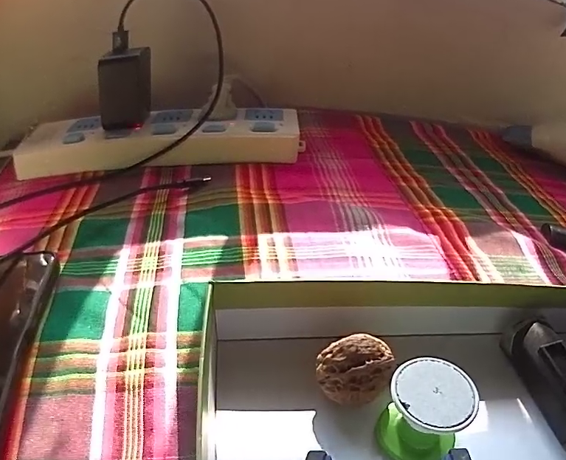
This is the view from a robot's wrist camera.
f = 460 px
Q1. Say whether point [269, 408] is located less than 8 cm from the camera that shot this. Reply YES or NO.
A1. NO

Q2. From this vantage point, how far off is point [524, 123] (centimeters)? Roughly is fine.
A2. 53 cm

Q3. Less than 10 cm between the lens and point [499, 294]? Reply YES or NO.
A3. NO

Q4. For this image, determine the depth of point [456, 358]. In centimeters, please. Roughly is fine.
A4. 20 cm

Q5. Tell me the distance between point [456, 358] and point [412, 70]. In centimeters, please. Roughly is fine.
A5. 39 cm

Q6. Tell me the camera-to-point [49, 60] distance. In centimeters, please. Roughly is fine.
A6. 43 cm

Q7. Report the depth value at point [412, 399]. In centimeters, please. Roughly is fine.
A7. 15 cm

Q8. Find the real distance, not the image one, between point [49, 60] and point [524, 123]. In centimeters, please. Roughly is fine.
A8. 57 cm

